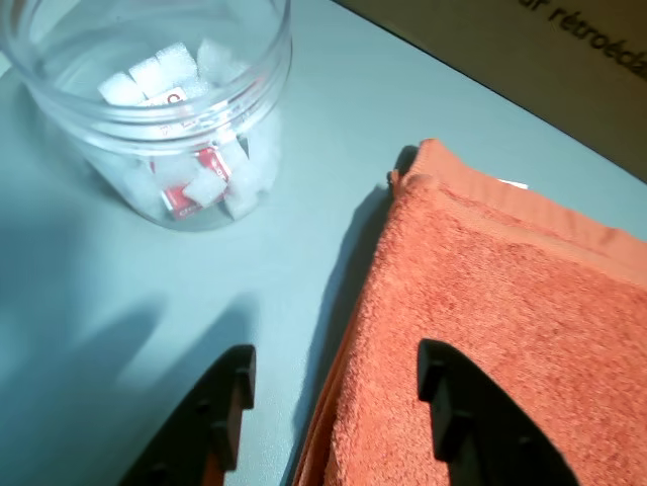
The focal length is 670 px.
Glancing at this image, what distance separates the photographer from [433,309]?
24.2cm

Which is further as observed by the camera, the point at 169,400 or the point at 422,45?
the point at 422,45

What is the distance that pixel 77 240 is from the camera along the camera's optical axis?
0.228 meters

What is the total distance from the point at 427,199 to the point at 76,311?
0.133 metres

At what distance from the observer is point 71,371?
0.210 metres

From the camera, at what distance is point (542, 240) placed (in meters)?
0.267

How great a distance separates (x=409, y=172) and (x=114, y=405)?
0.455ft

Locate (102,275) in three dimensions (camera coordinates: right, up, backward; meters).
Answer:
(-0.084, -0.012, -0.225)

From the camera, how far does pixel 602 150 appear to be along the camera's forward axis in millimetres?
306

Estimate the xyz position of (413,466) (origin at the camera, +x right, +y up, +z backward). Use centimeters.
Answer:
(2.2, -7.3, -21.0)

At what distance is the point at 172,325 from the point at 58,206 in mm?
60

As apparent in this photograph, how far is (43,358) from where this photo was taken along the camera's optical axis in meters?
0.210

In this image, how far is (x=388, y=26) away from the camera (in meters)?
0.299

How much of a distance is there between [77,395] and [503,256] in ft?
0.539

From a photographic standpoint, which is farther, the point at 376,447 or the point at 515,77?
the point at 515,77

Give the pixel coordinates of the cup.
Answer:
[162,91]

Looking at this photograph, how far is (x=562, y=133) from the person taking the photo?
309mm
